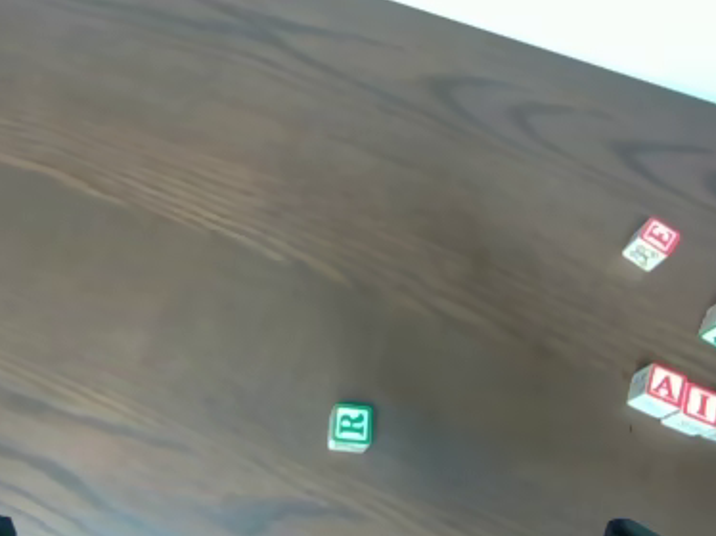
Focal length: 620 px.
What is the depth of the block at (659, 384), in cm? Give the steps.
Real size ≈ 3.7 cm
Edges: (647, 412), (666, 370)
Size in pixels = √((666 − 647)² + (412 − 370)²) = 46 px
Distance = focal length × real size / size in pixels = 620 × 3.7 / 46 = 49.9 cm
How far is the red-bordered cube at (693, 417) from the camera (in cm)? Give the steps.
Real size ≈ 3.9 cm
Edges: (687, 434), (704, 389)
Size in pixels = √((704 − 687)² + (434 − 389)²) = 48 px
Distance = focal length × real size / size in pixels = 620 × 3.9 / 48 = 50.4 cm
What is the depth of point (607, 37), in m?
0.637
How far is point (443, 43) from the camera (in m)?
0.661
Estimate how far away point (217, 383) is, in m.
0.510
